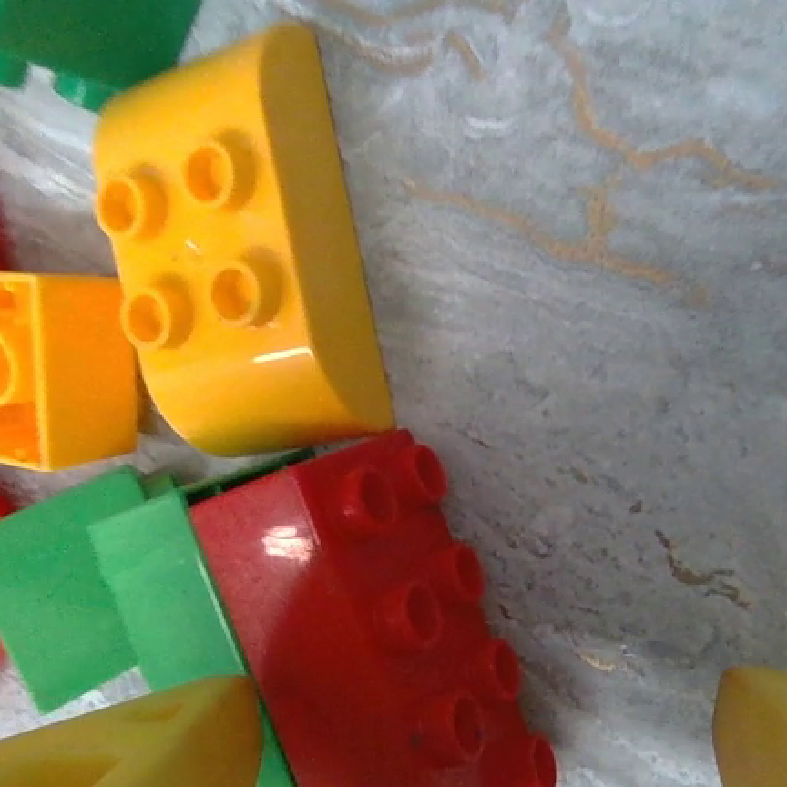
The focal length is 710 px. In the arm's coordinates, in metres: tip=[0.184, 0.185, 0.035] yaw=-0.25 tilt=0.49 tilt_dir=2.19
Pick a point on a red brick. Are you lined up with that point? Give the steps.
Red brick: pixel (396, 638)
Spot straight below the gripper: (492, 701)
Offset right in the image ≈ -0.010 m
Offset up in the image ≈ 0.011 m
Image right, in the arm's axes = (cos(yaw), sin(yaw)) = (cos(-0.25), sin(-0.25)) = (0.969, -0.247)
Image up, in the arm's axes = (-sin(yaw), cos(yaw)) = (0.247, 0.969)
Move = offset right × image right + offset up × image up = -0.010 × (0.969, -0.247) + 0.011 × (0.247, 0.969) = (-0.007, 0.013) m
Target = tip + move = (0.184, 0.185) + (-0.007, 0.013) = (0.177, 0.198) m
Length of the move = √((-0.007)² + 0.013²) = 0.015 m
Lined up (within 0.02 m)? 0.015 < 0.02, so yes
